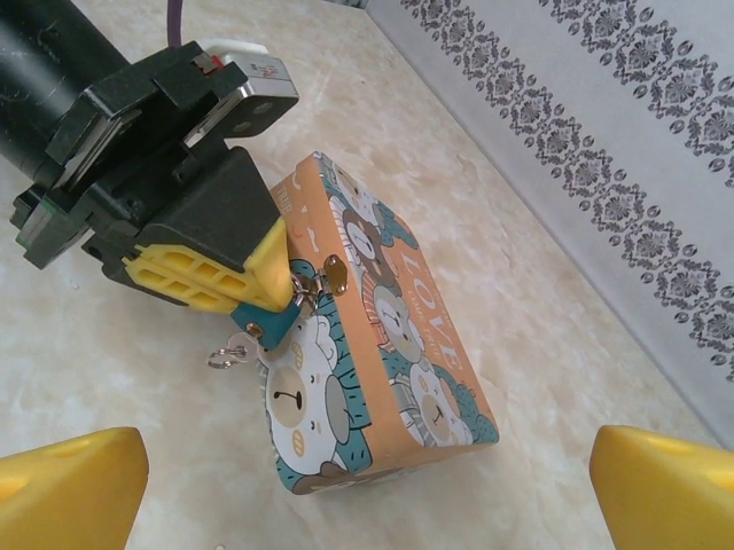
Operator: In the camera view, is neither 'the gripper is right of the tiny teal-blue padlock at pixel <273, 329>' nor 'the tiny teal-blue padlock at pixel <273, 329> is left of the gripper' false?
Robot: Yes.
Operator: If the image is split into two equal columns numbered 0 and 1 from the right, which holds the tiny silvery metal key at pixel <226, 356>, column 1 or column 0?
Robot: Column 1.
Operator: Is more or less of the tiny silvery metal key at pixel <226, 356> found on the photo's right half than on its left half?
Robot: Less.
